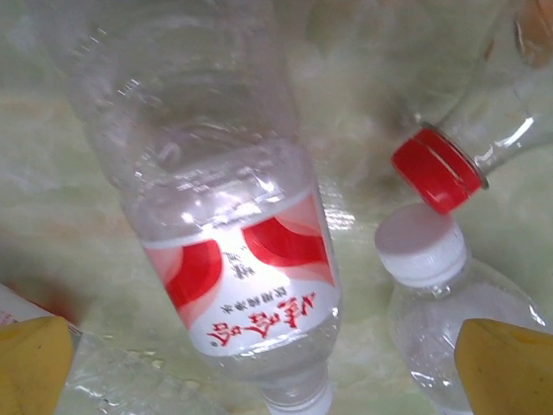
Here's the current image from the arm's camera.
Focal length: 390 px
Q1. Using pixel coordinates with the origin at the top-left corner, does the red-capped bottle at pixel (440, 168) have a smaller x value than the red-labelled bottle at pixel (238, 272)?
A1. no

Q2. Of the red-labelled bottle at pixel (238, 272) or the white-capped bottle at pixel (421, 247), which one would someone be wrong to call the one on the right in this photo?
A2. the red-labelled bottle

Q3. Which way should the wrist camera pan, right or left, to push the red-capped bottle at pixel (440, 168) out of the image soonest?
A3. left

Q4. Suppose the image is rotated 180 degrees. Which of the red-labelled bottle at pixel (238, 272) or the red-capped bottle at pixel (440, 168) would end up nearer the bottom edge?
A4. the red-capped bottle

